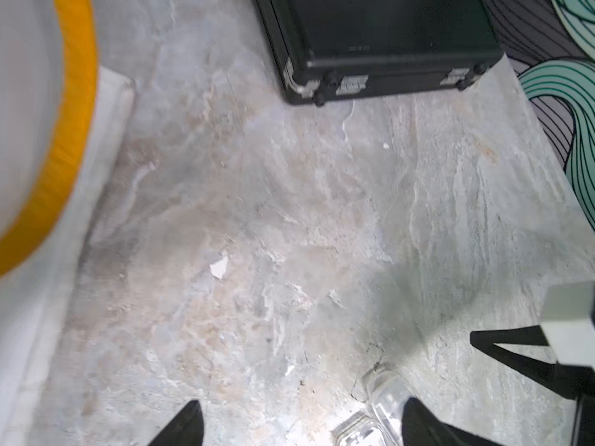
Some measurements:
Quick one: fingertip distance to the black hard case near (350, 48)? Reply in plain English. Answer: roughly 31.1 cm
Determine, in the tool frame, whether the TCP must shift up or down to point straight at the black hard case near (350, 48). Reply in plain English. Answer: Shift up.
